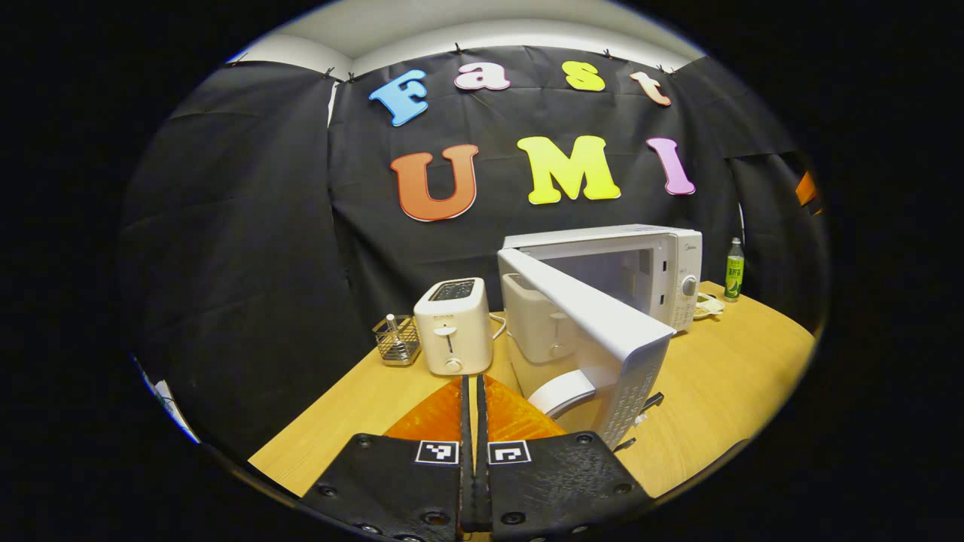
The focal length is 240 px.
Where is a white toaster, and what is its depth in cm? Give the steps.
Position in the image: (452, 325)
Endpoints: (420, 334), (489, 322)
Apparent span = √((489 − 420)² + (334 − 322)²) = 70 px
Physical span ≈ 12.0 cm
Distance = focal length × physical span / apparent span = 240 × 12.0 / 70 = 41.1 cm
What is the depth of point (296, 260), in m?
0.602
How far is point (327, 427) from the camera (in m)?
0.247
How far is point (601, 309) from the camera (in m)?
0.124
